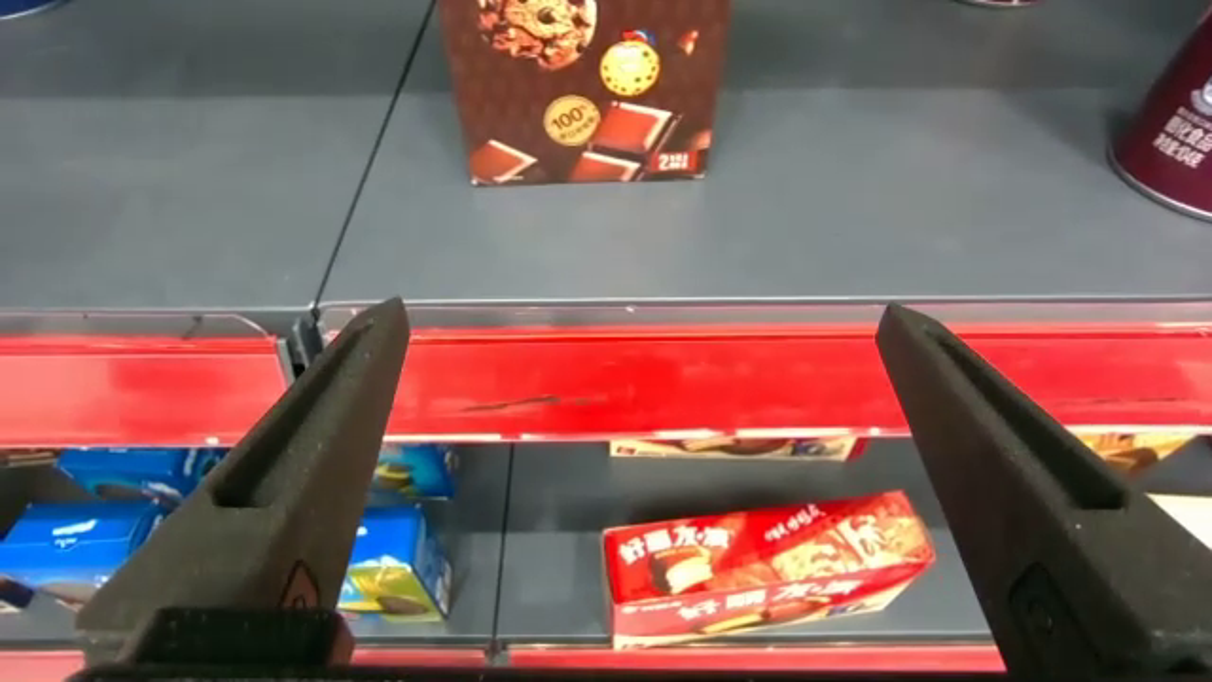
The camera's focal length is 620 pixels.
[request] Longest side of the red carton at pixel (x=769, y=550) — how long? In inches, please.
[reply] 8.9
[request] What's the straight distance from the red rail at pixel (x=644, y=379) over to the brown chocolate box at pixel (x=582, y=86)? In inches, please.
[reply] 3.9
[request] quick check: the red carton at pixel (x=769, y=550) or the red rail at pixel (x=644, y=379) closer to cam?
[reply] red rail
